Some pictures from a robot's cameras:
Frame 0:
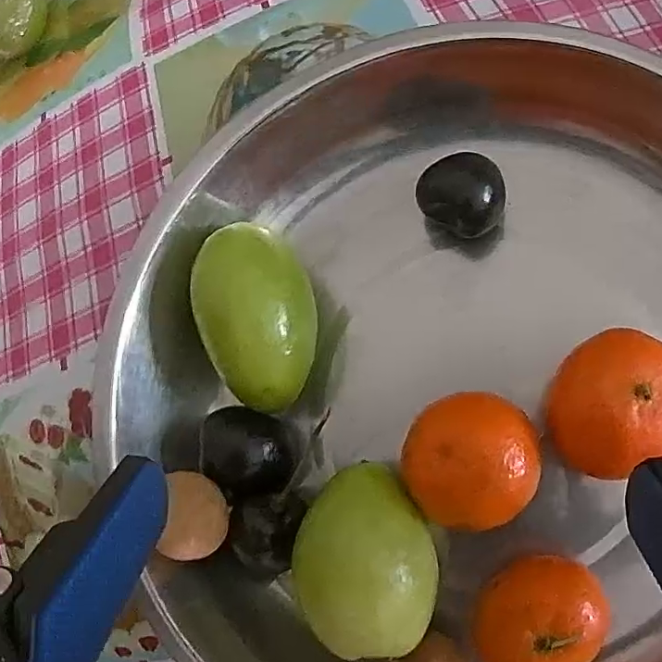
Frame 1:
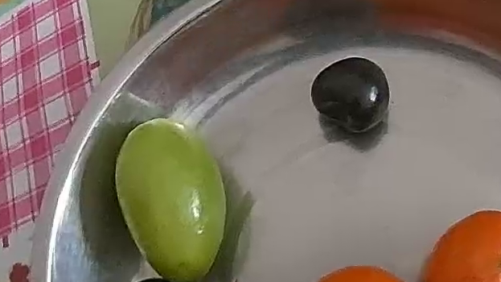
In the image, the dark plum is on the right.
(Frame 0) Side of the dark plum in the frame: right.
